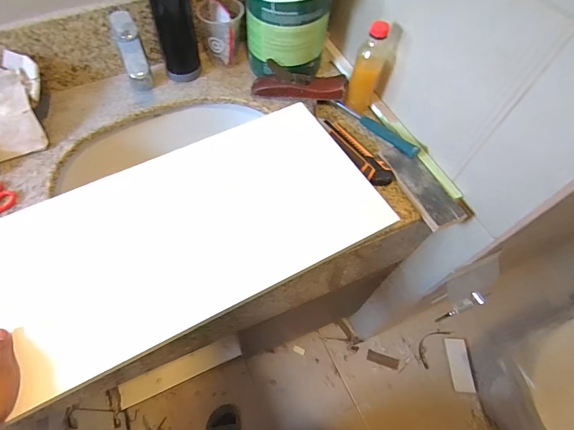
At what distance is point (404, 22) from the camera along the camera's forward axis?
62.2 centimetres

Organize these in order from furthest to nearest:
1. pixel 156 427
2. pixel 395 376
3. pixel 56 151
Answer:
pixel 395 376, pixel 156 427, pixel 56 151

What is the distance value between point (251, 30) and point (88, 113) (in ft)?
1.270

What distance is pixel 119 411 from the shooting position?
100.5 centimetres

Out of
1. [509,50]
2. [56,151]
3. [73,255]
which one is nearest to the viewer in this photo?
[509,50]

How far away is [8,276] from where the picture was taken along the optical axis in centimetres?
51.4

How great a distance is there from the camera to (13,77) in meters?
0.610

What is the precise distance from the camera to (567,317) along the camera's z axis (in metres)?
1.109

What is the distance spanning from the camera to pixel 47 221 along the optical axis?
22.59 inches

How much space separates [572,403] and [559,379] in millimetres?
71

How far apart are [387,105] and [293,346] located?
0.962 m

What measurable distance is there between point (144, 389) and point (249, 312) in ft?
2.339

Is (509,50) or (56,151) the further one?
(56,151)

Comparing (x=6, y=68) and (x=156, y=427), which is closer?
(x=6, y=68)

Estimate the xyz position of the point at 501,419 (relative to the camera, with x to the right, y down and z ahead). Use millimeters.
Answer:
(742, 716, 1289)

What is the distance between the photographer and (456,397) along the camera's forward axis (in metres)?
1.286

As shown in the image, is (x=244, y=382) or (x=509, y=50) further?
(x=244, y=382)

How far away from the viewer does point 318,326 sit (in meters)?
1.371

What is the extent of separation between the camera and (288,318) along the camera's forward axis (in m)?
1.347

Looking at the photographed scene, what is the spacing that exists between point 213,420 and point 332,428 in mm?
420

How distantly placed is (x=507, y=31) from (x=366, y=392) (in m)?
1.203

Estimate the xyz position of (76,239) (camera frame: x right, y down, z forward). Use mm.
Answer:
(-381, 45, 587)

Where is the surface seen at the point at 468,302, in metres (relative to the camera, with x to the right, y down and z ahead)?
(0.366, 0.180, 0.748)
